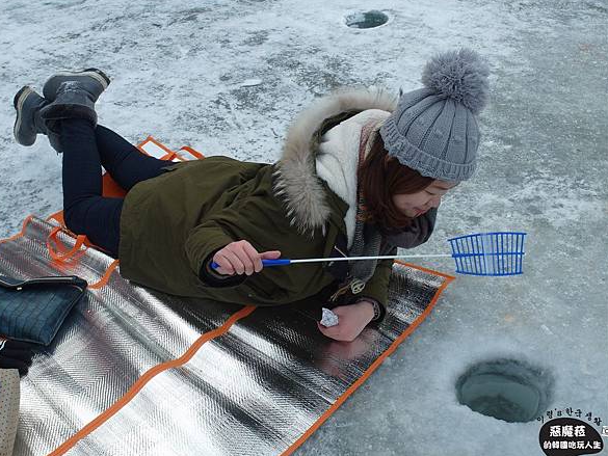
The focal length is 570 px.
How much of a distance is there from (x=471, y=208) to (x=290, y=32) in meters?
1.87

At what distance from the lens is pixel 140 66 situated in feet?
10.3

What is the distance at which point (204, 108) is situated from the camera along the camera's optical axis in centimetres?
273

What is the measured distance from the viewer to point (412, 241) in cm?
151

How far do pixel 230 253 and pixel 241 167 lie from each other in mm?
487

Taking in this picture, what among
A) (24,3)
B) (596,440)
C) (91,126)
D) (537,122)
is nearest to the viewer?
(596,440)

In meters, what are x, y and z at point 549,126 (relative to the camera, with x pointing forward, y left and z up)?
(2.46, -1.05, 0.43)

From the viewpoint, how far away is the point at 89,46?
339cm

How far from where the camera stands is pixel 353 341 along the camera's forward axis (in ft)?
5.15

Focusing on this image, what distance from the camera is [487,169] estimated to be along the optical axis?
7.27 ft

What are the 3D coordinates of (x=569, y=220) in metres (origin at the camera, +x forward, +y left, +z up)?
(1.97, -0.91, 0.02)

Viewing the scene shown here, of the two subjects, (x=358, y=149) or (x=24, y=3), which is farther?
(x=24, y=3)

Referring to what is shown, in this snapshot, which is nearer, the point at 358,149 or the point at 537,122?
the point at 358,149

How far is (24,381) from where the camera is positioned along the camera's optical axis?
1.49m

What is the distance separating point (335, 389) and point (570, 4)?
314cm

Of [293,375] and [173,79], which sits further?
[173,79]

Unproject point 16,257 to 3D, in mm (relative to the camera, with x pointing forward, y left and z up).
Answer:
(1927, 967, -98)

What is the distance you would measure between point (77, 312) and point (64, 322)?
0.16 ft

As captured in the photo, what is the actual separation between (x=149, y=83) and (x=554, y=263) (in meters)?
2.15

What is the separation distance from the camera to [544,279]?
175cm

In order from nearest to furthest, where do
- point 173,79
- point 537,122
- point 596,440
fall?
1. point 596,440
2. point 537,122
3. point 173,79

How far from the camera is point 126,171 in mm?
1997

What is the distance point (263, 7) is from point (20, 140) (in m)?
2.06
